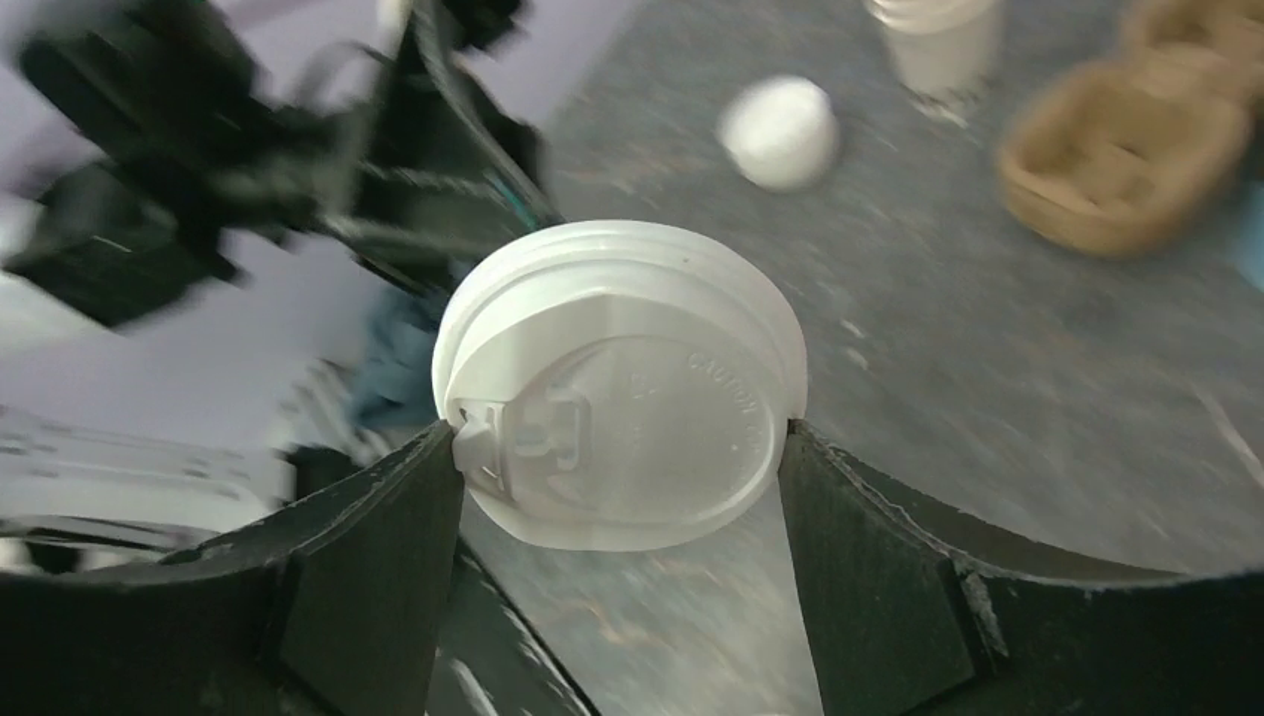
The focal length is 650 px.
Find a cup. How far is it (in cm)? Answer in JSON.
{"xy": [941, 33], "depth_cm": 45.4}
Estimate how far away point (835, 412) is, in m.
0.484
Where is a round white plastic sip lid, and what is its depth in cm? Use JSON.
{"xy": [620, 354], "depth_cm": 13.0}
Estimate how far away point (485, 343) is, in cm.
12.9
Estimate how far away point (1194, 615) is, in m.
0.044
